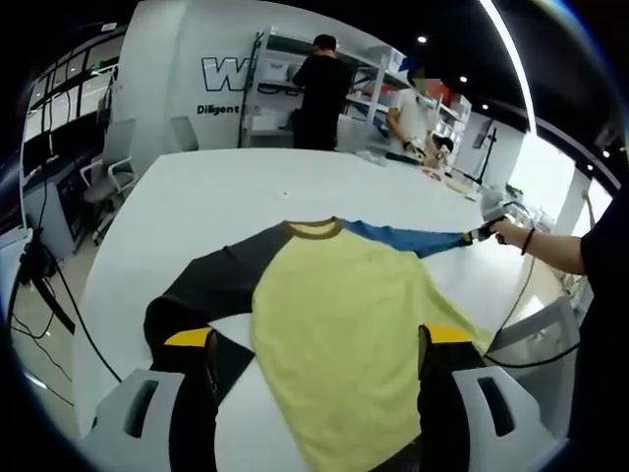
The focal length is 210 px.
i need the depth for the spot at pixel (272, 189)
58.1 centimeters
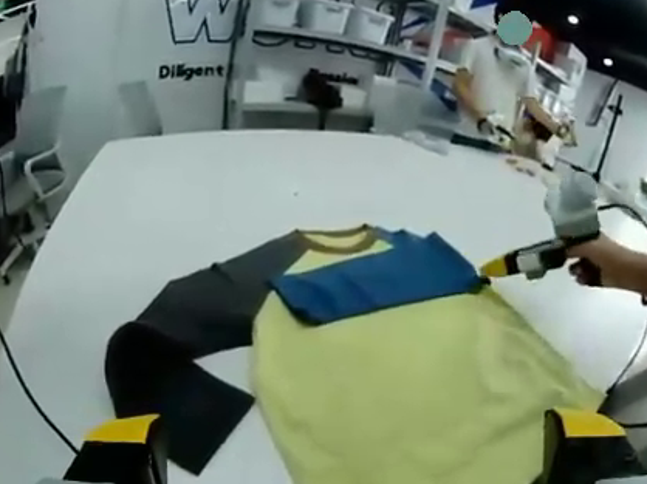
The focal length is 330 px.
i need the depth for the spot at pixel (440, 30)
218.9 centimeters
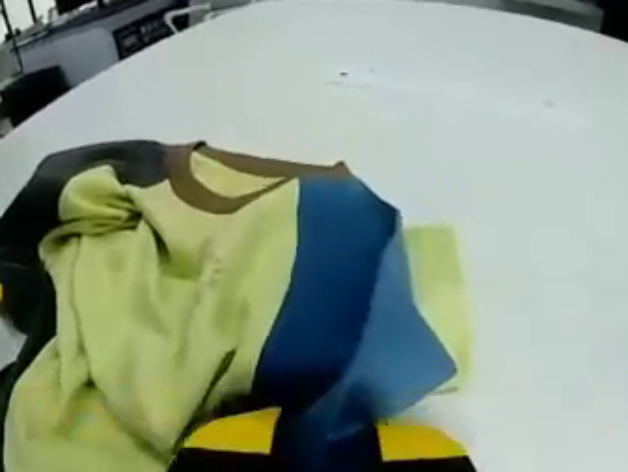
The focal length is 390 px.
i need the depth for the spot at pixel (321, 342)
12.5 centimeters
